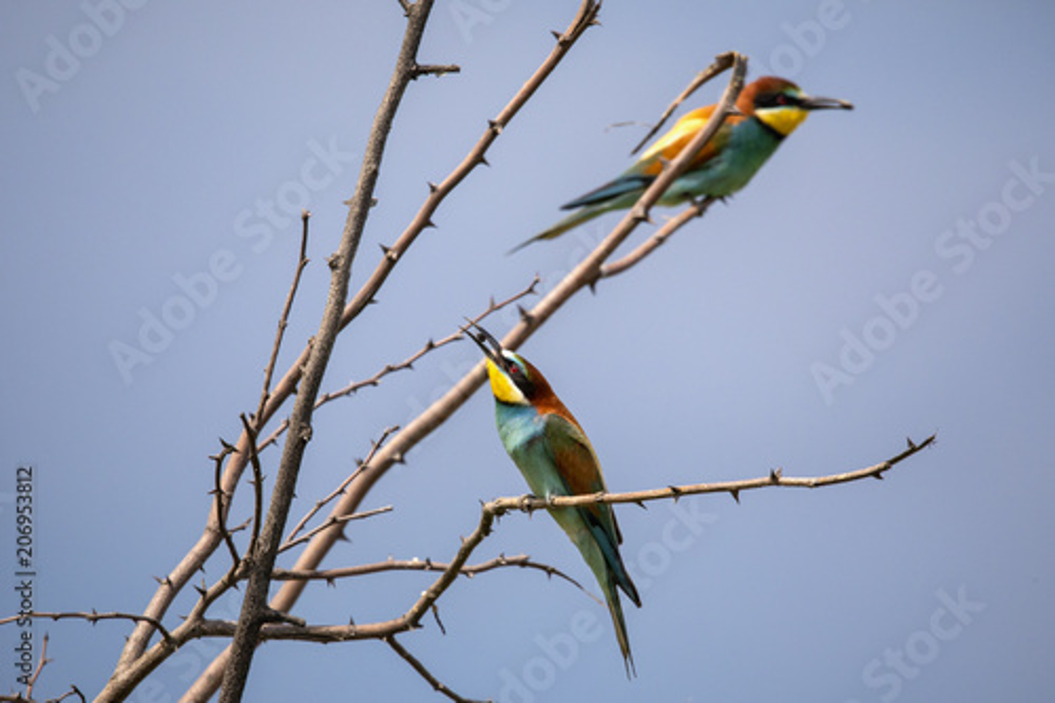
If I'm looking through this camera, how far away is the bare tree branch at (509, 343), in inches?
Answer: 44.6
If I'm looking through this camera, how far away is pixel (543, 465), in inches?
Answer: 55.9
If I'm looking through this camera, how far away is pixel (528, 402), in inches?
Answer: 56.4
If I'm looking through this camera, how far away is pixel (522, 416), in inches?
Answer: 56.4
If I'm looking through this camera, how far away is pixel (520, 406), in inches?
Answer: 56.5
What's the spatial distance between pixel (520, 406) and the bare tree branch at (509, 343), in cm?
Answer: 30.5
